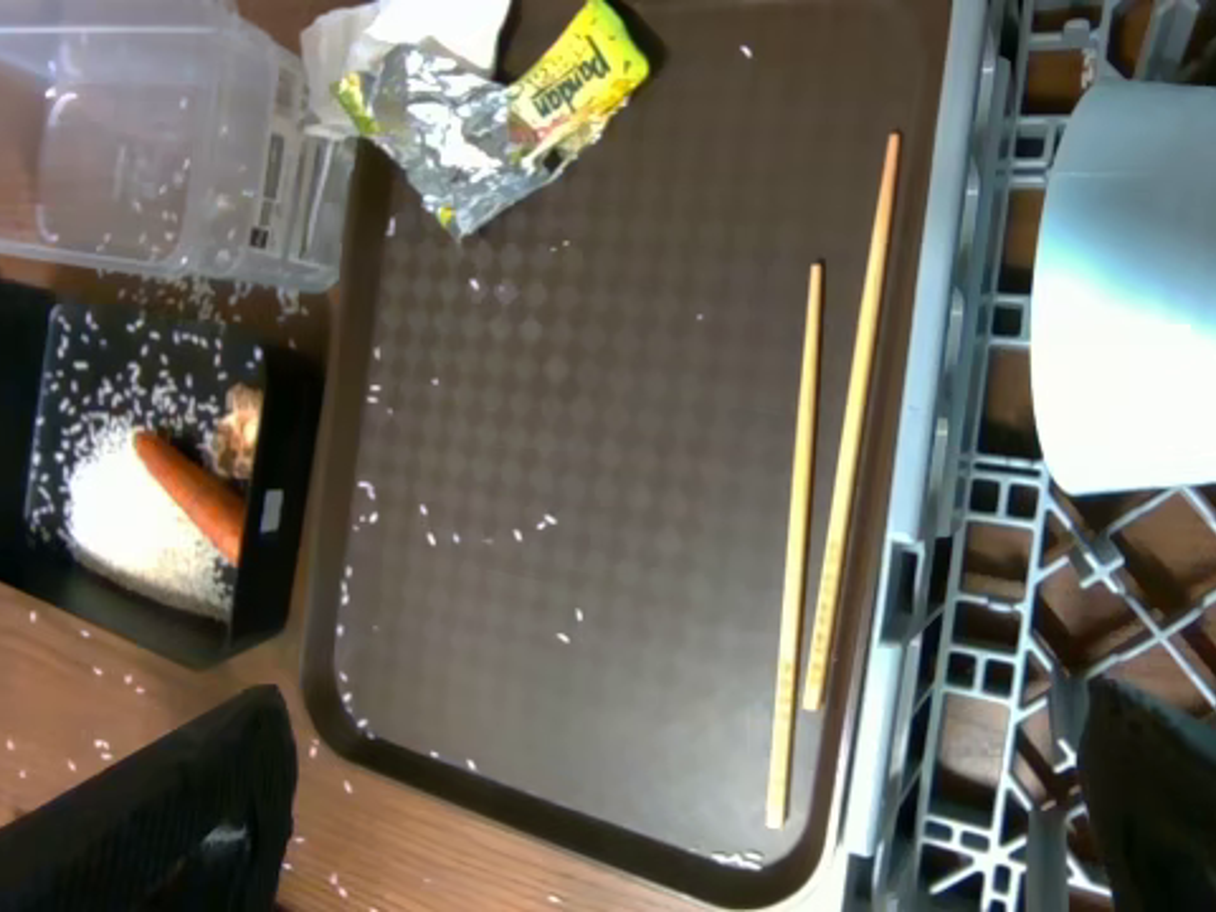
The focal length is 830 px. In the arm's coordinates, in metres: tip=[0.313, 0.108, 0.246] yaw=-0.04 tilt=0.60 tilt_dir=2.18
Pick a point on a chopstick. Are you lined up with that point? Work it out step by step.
Chopstick: at (819, 659)
Where the gripper would land if it went straight down: (910, 585)
Error right in the picture ≈ -0.049 m
Error up in the picture ≈ -0.043 m
Picture right, in the arm's axes = (cos(yaw), sin(yaw)) = (cos(-0.04), sin(-0.04)) = (0.999, -0.040)
Picture up, in the arm's axes = (-sin(yaw), cos(yaw)) = (0.040, 0.999)
Move = error right × picture right + error up × picture up = -0.049 × (0.999, -0.040) + (-0.043) × (0.040, 0.999) = (-0.051, -0.041) m
New position = tip + move = (0.313, 0.108) + (-0.051, -0.041) = (0.262, 0.067) m
Distance to move = √((-0.051)² + (-0.041)²) = 0.065 m
Lined up (within 0.02 m)? 0.065 ≥ 0.02, so no
